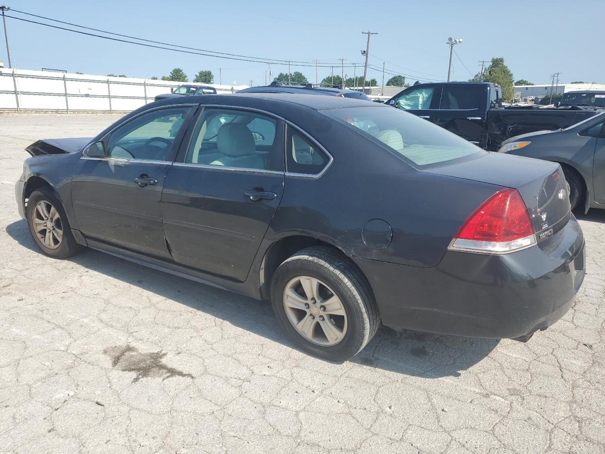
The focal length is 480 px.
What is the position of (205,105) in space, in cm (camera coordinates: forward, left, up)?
(351, 71, 89)

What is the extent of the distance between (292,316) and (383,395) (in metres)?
0.75

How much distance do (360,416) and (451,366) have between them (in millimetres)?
786

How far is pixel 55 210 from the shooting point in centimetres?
444

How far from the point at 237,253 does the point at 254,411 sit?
1059 mm

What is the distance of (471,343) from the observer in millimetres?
3209

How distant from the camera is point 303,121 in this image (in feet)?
9.94

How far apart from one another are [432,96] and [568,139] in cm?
437

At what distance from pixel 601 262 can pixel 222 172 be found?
12.8ft

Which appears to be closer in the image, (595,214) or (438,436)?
(438,436)

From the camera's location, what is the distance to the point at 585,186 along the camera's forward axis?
244 inches

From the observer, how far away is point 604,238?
557 cm

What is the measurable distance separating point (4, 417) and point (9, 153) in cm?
1090

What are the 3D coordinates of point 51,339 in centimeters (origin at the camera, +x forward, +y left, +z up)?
(317, 167, -75)

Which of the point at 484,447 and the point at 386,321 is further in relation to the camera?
the point at 386,321

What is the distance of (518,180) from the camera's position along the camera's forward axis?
2.60 metres

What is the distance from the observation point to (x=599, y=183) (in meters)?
6.07

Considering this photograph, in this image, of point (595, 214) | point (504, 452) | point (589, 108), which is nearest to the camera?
point (504, 452)

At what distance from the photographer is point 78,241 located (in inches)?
170

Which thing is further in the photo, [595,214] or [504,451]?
[595,214]

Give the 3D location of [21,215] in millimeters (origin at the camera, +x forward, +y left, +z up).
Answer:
(4833, 2845, 118)

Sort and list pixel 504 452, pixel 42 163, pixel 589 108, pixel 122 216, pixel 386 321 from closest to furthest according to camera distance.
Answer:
pixel 504 452
pixel 386 321
pixel 122 216
pixel 42 163
pixel 589 108

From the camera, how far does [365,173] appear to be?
8.90 feet
